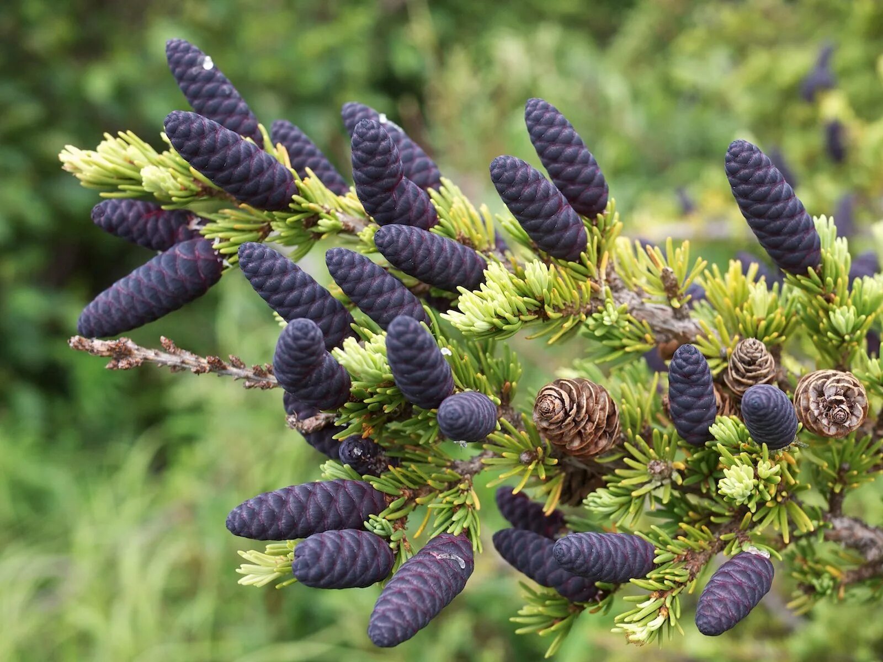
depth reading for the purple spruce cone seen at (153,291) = 33.4 cm.
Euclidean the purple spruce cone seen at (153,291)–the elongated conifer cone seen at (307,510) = 8.6 cm.
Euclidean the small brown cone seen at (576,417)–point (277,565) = 9.2 cm.
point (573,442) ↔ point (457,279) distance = 5.7 cm.
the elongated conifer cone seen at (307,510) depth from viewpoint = 29.7 cm.
